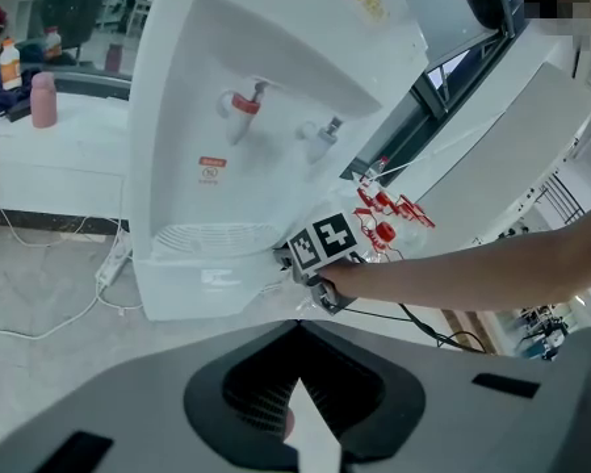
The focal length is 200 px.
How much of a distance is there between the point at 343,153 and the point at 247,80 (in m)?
0.173

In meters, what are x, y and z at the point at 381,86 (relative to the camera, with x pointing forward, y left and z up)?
(0.187, -0.102, 0.179)

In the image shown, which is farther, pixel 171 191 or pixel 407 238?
pixel 407 238

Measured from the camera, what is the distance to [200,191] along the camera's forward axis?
0.255 meters

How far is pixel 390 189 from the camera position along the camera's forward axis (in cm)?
135.7

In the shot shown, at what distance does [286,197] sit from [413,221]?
2.851ft

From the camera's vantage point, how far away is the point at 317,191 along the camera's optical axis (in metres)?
0.338

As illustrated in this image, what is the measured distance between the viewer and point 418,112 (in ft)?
3.579

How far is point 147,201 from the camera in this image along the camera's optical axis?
0.641 feet

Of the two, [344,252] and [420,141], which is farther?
[420,141]

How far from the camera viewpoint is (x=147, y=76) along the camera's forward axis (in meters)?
0.101

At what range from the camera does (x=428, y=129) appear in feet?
3.548

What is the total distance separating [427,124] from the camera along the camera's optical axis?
3.547 feet

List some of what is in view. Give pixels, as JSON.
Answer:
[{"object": "white water dispenser", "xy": [280, 44]}]

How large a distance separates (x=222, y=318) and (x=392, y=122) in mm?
1530

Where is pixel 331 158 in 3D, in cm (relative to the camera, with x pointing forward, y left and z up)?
(28.7, -5.5, 12.0)

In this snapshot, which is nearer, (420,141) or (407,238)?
(407,238)

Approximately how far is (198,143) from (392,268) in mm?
280
